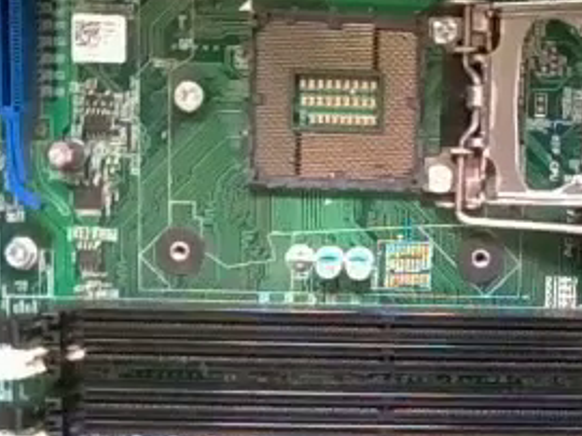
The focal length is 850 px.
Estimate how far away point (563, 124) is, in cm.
21.2
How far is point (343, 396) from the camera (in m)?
0.21
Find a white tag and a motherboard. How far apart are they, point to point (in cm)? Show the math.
White tag: at (100, 35), depth ≈ 20.5 cm
Motherboard: at (151, 219), depth ≈ 21.1 cm
Offset in the image plane ≈ 4.5 cm
Depth offset = 21.1 − 20.5 = 0.6 cm
Straight-line distance = √(offset in the image plane² + depth offset²) = √(4.5² + 0.6²) = 4.5 cm
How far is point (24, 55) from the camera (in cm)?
19.9
